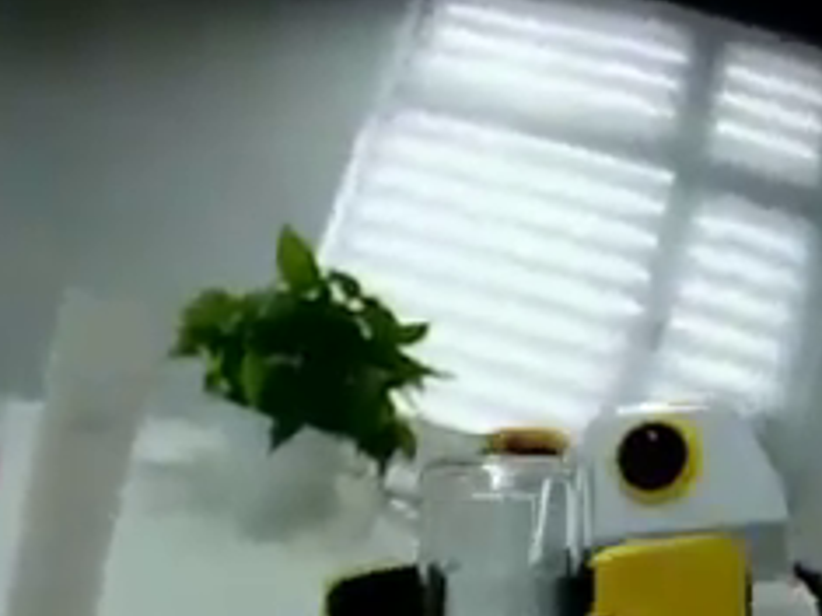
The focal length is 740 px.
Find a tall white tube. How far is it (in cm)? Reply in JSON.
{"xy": [113, 341], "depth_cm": 25.9}
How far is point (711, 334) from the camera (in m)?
2.42
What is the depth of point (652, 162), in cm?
251.3
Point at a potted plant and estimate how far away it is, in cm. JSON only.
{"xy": [309, 355], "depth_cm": 94.8}
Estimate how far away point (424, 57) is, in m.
2.64
